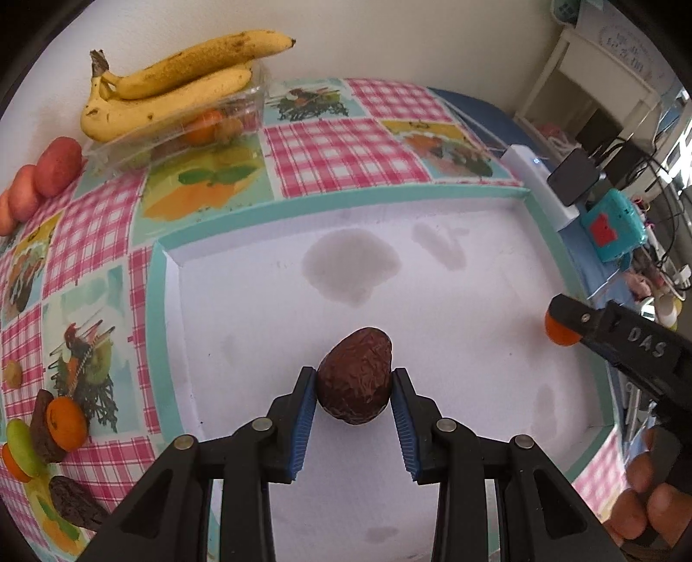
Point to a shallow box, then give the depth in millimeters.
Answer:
(433,280), 167 millimeters

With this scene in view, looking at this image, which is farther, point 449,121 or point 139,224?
point 449,121

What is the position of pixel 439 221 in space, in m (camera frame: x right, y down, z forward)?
(0.067, -0.063, 0.186)

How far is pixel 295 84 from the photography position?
254 mm

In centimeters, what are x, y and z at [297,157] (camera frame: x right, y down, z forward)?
(-4.3, -12.1, 19.1)

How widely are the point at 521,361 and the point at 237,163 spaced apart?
0.27 metres

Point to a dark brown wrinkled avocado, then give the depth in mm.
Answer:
[355, 375], 106 mm

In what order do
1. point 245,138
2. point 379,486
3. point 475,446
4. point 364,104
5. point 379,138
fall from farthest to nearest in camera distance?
point 364,104, point 379,138, point 245,138, point 379,486, point 475,446

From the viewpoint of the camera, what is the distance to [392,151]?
0.689ft

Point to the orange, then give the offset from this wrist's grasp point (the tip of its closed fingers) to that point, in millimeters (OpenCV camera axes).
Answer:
(558, 334), offset (152, -13, 19)

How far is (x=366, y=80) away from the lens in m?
0.28

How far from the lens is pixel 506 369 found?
0.15 m

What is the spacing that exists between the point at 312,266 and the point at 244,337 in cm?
5.8

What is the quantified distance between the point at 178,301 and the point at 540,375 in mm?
253

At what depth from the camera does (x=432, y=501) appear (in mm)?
120

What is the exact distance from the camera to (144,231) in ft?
0.48

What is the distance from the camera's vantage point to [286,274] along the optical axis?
152mm

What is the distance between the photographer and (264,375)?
5.18 inches

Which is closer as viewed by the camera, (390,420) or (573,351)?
(390,420)

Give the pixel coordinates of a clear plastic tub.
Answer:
(181, 134)

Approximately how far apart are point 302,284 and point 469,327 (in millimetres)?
109
